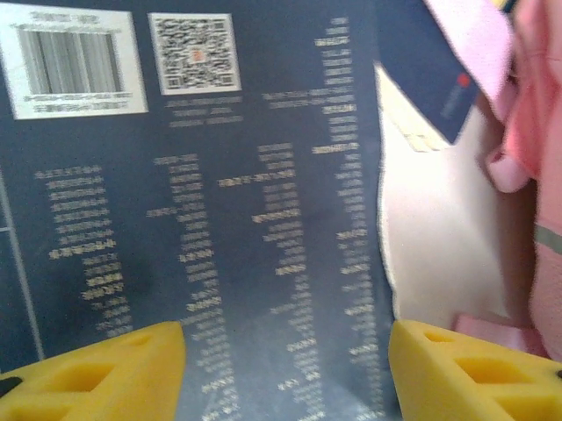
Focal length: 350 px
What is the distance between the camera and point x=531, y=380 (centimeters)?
6.2 cm.
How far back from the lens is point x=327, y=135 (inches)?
5.2 in.
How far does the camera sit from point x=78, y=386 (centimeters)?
7.1 cm.
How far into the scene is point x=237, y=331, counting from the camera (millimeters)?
121 mm.
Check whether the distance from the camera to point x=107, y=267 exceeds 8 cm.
Yes.
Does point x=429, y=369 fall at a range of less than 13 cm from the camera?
Yes.
